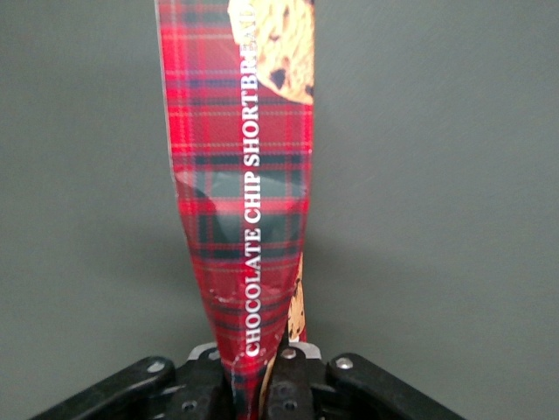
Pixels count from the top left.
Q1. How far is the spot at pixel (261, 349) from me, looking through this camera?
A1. 9.0 cm

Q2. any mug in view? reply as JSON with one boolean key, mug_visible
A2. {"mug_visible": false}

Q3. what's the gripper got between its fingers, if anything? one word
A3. Shortbread

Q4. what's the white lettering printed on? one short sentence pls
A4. The white lettering is on the red tartan wrapper.

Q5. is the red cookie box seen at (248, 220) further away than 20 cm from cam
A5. no

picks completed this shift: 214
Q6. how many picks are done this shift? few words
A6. 214 picks

